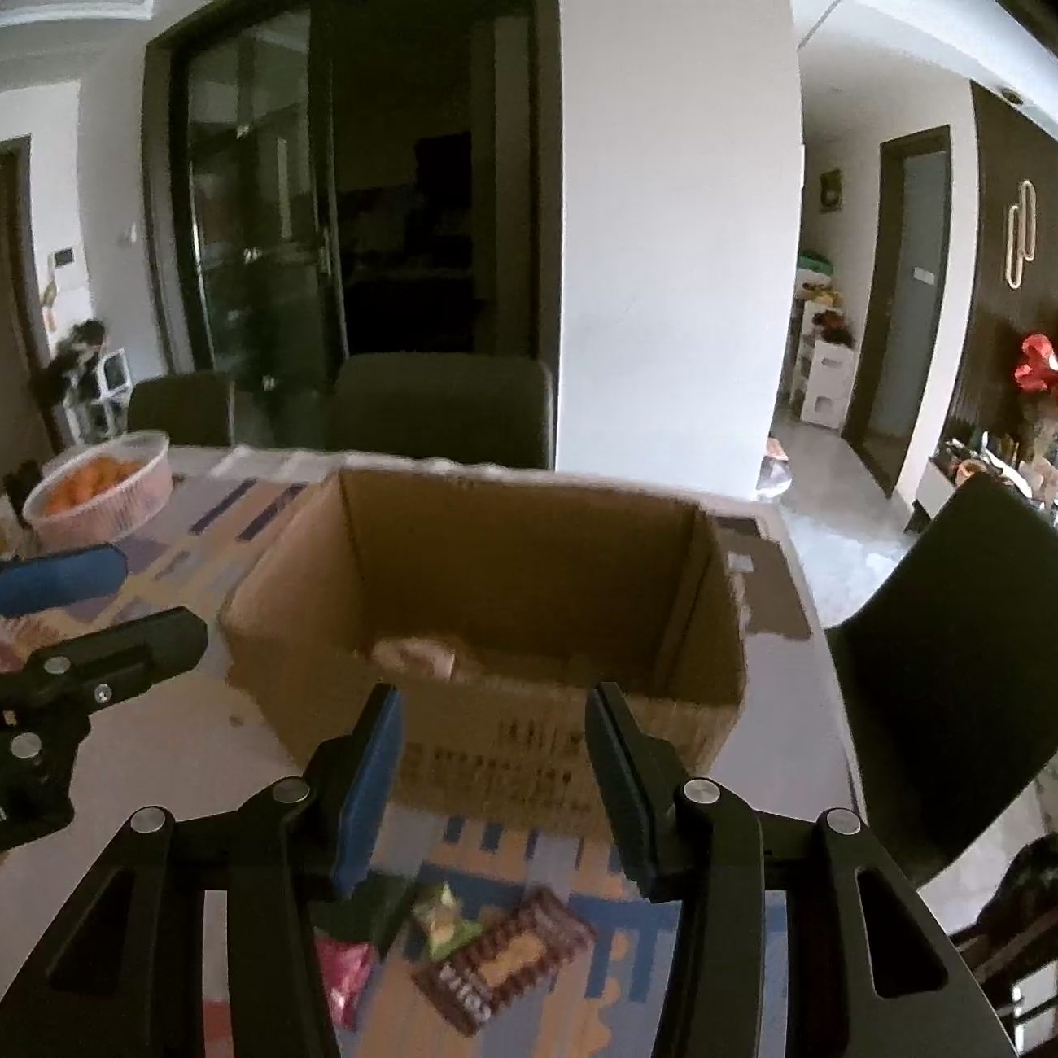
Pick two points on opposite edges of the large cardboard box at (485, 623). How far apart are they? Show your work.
True span ≈ 19.5 cm
Edge pixels: (463, 813), (502, 481)
Apparent span = √((502 - 463)² + (813 - 481)²) = 334 px
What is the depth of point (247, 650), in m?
0.206
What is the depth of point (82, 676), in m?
0.083
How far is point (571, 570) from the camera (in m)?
0.318
